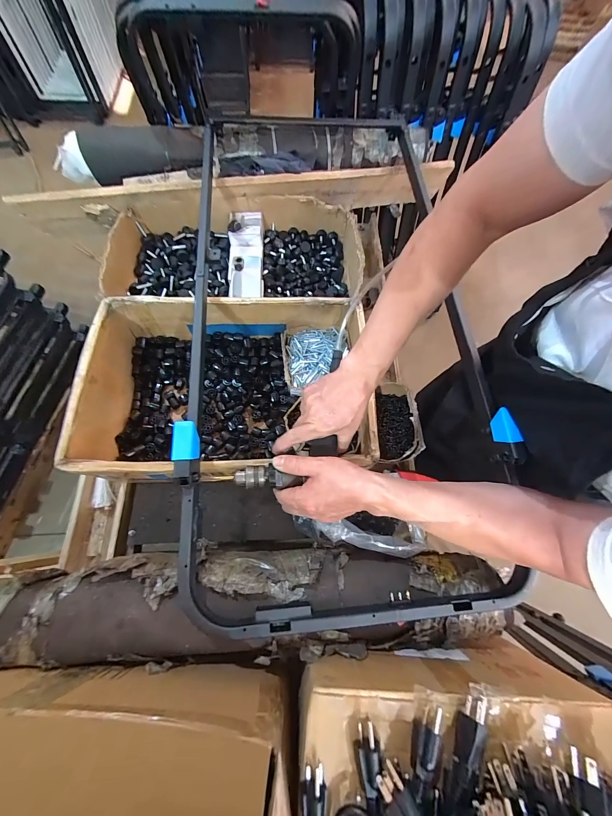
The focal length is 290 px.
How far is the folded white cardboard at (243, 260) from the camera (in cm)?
74.5
